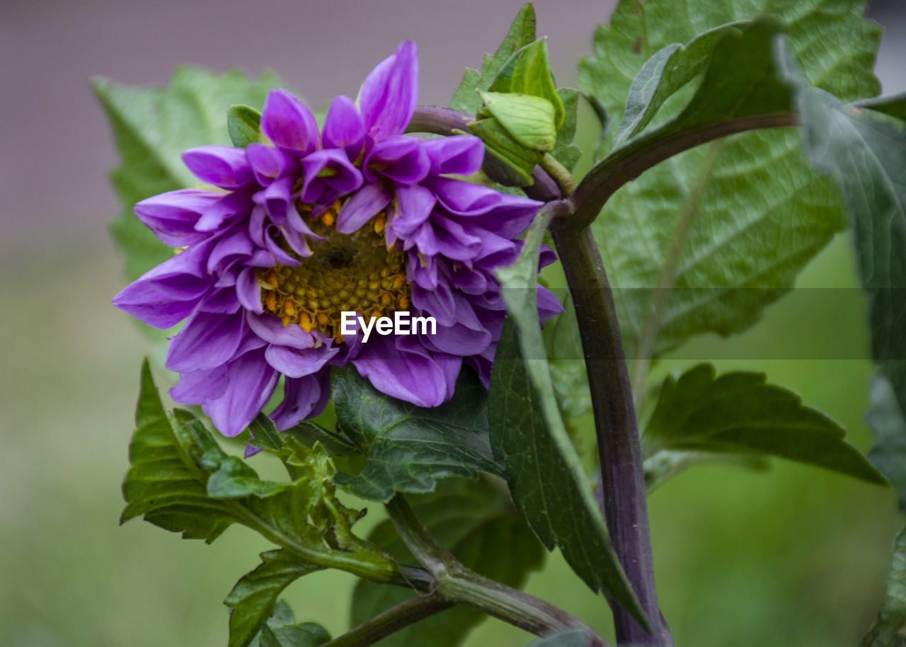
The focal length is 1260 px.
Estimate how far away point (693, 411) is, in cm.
32.1
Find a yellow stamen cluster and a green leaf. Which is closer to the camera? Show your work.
Yellow stamen cluster: at (338, 277), depth: about 30.1 cm
Green leaf: at (546, 442), depth: about 24.2 cm
Depths: 24.2 < 30.1
Answer: green leaf
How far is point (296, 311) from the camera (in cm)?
29.3
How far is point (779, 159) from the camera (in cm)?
34.0
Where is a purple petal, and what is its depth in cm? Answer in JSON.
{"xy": [485, 206], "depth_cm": 26.6}
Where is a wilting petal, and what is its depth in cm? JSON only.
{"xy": [391, 93], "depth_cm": 27.0}
